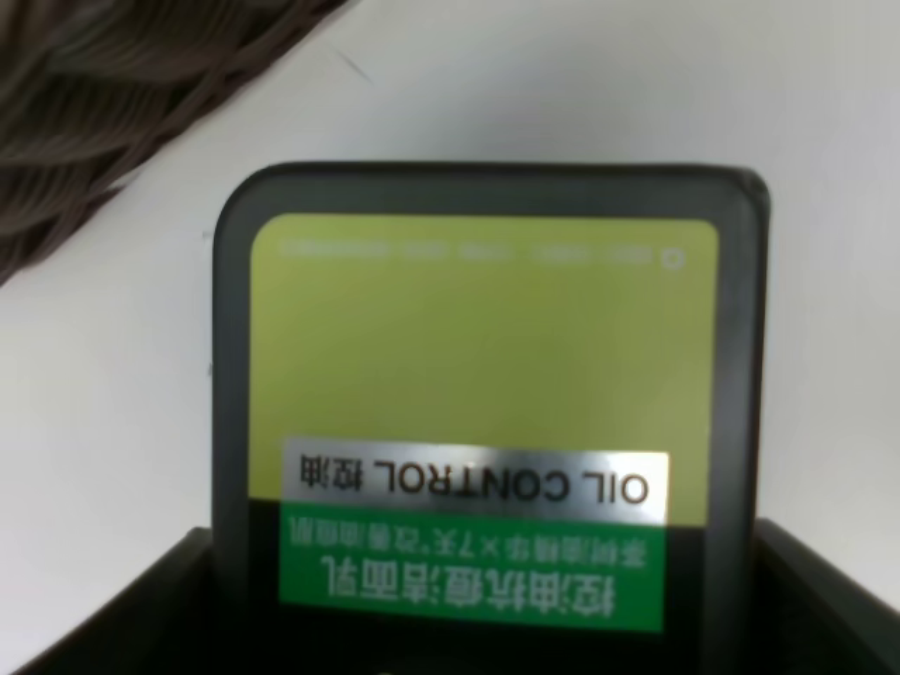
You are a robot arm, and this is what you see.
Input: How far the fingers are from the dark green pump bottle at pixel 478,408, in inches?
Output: The gap is 1.5 inches.
